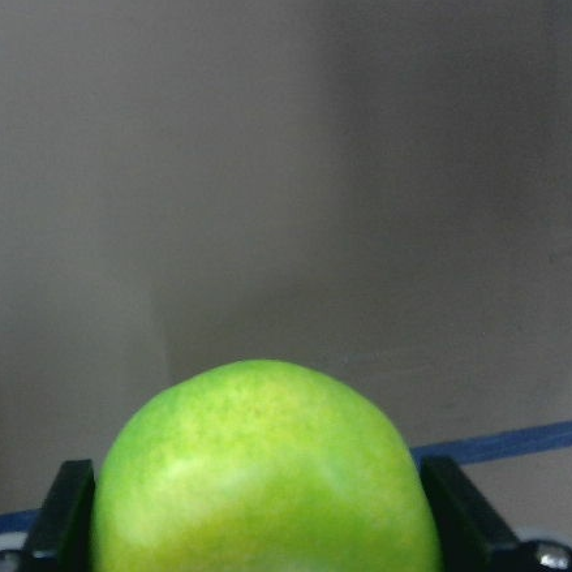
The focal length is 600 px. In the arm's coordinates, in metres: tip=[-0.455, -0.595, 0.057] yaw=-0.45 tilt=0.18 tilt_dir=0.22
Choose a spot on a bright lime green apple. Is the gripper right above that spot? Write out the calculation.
Bright lime green apple: pixel (259, 467)
Going straight down, the gripper lands at: (253, 478)
Error right in the picture ≈ -0.002 m
Error up in the picture ≈ 0.008 m
Picture right, in the arm's axes = (cos(yaw), sin(yaw)) = (cos(-0.45), sin(-0.45)) = (0.900, -0.435)
Picture up, in the arm's axes = (-sin(yaw), cos(yaw)) = (0.435, 0.900)
Move = error right · picture right + error up · picture up = -0.002 · (0.900, -0.435) + 0.008 · (0.435, 0.900) = (0.002, 0.008) m
New position = tip + move = (-0.455, -0.595) + (0.002, 0.008) = (-0.453, -0.587) m
Length of the move = √(0.002² + 0.008²) = 0.008 m
Lined up (within 0.02 m)? 0.008 < 0.02, so yes
